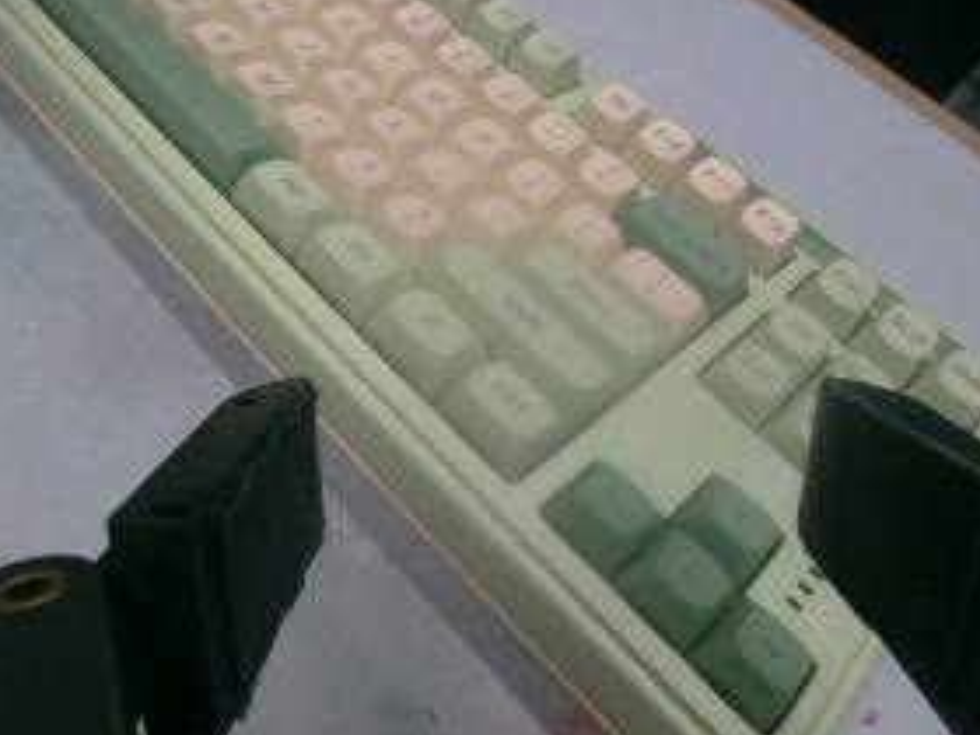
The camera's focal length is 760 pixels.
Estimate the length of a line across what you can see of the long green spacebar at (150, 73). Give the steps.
Real size ≈ 1.8 cm
Opposite edges: (127, 96), (178, 48)
Size in pixels = √((178 - 127)² + (96 - 48)²) = 70 px
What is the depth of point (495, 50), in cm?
23.2
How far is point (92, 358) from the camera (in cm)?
16.2
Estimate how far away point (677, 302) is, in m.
0.183
